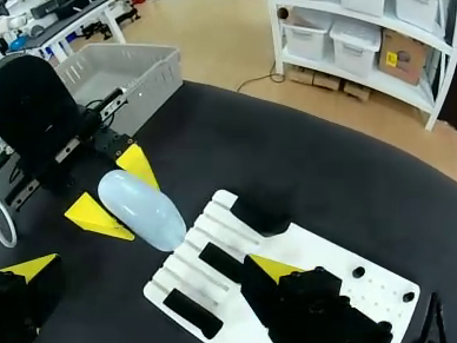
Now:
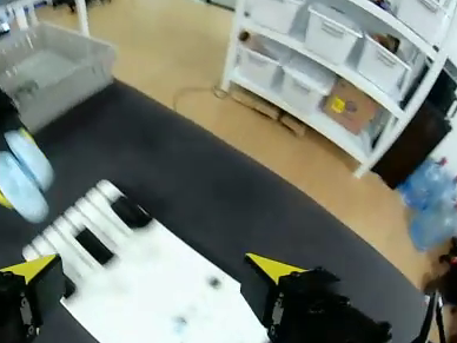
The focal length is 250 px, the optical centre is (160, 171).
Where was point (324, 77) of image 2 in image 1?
[370, 33]
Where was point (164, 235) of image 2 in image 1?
[297, 233]
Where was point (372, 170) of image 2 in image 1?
[439, 118]
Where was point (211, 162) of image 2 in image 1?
[318, 142]
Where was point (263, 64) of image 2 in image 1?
[309, 36]
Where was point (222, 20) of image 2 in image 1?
[252, 6]
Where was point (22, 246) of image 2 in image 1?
[135, 282]
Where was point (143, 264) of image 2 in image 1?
hidden
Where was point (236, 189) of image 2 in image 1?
[350, 164]
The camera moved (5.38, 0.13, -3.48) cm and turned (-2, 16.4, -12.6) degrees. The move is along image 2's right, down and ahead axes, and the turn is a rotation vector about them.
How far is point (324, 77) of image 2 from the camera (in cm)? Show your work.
Same point in image 1: (370, 33)
Lens distortion: too large to triangulate
Depth by eye ≈ 120.2 cm
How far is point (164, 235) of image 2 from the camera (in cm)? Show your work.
Same point in image 1: (297, 233)
Lens distortion: too large to triangulate
Depth by eye ≈ 30.2 cm
